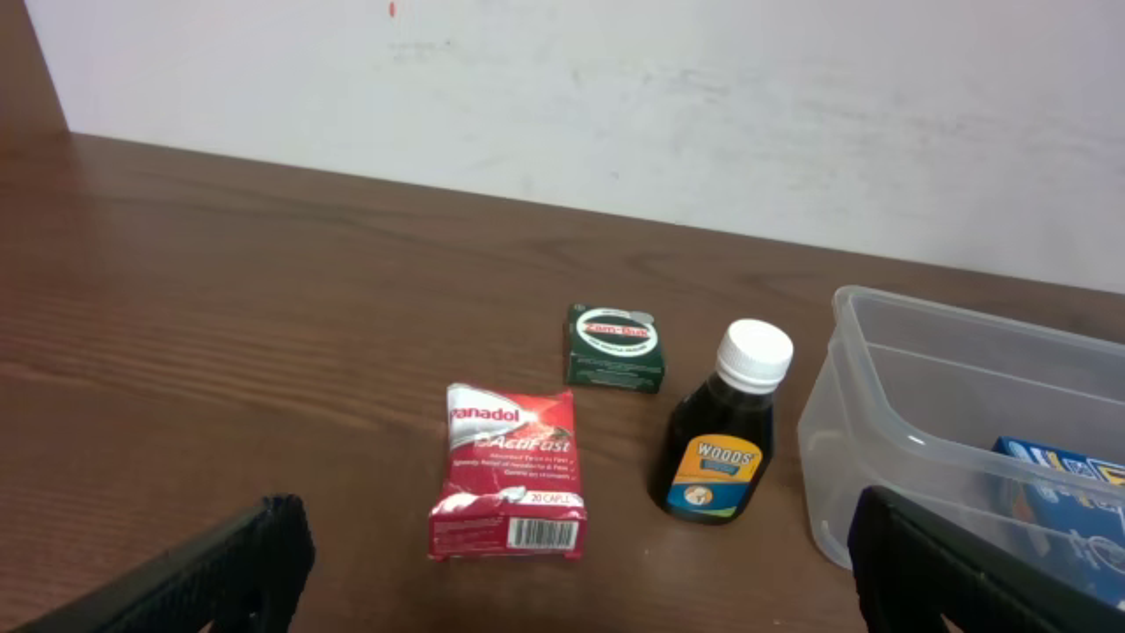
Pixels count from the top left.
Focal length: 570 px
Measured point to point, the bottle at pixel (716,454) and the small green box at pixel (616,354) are 11.6 cm apart.
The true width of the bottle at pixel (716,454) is 4.4 cm.
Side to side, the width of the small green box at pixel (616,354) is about 6.1 cm.
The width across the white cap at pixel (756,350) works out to 2.8 cm.
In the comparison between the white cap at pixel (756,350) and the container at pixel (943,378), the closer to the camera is the white cap.
